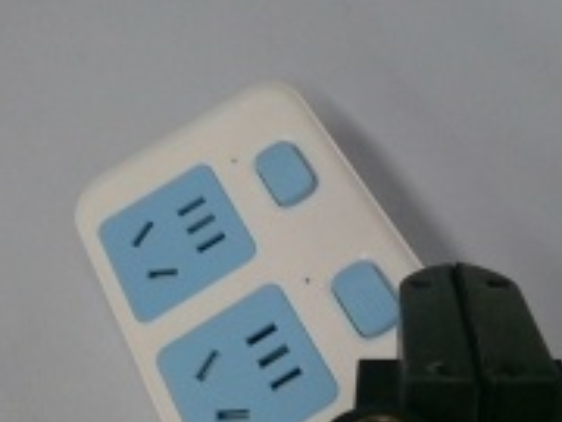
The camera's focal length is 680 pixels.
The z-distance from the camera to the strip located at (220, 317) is 6 inches.
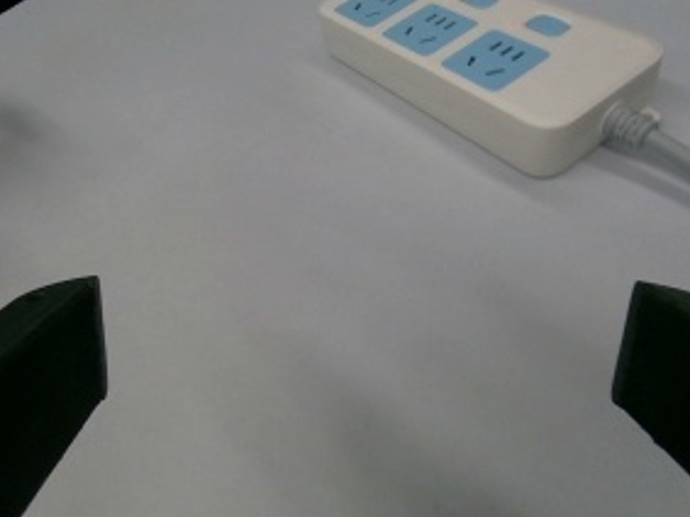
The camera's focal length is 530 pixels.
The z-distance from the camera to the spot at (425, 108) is 10 inches.
